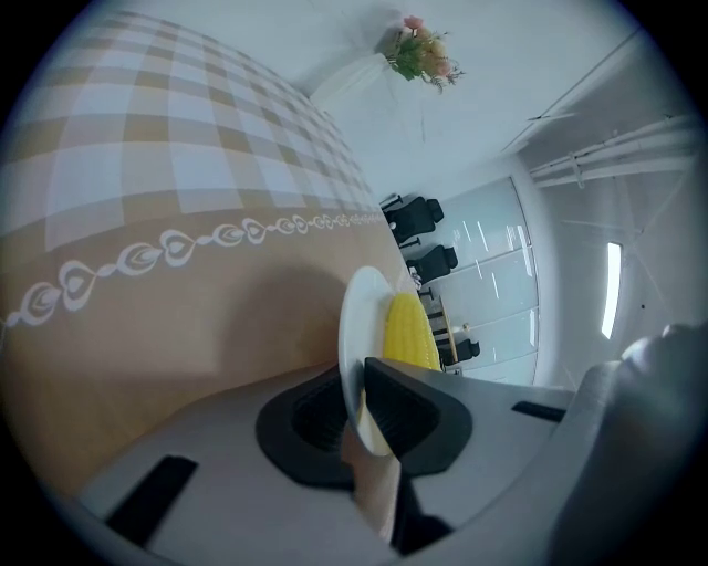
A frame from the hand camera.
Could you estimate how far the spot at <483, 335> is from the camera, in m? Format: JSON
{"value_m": 2.604}
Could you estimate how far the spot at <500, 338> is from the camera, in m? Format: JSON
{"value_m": 2.517}
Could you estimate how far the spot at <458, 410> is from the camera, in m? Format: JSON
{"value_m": 0.047}
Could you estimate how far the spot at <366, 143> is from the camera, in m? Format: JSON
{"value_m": 0.638}
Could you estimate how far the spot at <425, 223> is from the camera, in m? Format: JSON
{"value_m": 2.163}
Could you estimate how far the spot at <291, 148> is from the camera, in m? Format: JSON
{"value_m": 0.169}
